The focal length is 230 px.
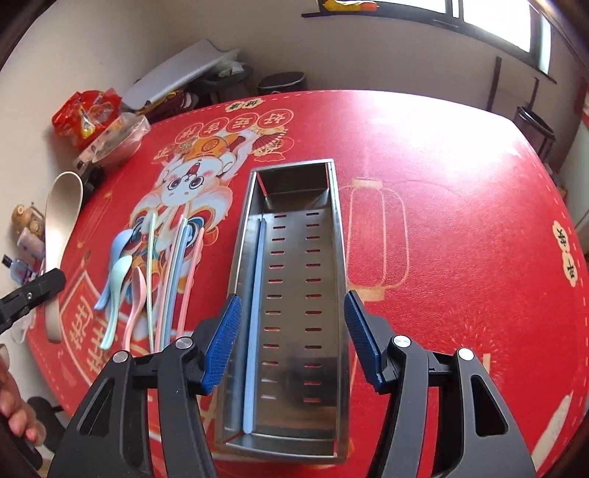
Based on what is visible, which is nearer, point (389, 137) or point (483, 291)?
point (483, 291)

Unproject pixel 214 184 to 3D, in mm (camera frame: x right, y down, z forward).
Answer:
(-115, -90, 321)

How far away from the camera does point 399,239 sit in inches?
8.60

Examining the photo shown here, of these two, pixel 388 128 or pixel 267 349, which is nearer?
pixel 267 349

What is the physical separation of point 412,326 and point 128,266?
0.353 metres

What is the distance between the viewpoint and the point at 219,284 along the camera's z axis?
0.760ft

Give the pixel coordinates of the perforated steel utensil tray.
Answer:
[333, 235]

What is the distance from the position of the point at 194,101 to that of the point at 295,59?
55.5 centimetres

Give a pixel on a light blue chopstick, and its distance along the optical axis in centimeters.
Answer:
[255, 313], 20.5 centimeters

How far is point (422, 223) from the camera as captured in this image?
22.2 cm

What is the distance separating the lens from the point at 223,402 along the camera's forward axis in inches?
5.25

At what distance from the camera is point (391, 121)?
1.091 ft

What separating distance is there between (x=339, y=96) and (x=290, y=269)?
1.338 ft

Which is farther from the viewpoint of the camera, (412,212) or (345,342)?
(412,212)

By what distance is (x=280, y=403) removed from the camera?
160 millimetres

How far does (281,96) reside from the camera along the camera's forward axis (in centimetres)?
45.5

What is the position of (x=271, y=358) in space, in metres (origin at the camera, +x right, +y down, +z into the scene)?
(-0.017, 0.101, 0.183)

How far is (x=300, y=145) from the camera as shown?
330mm

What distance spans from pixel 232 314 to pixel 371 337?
0.212 feet
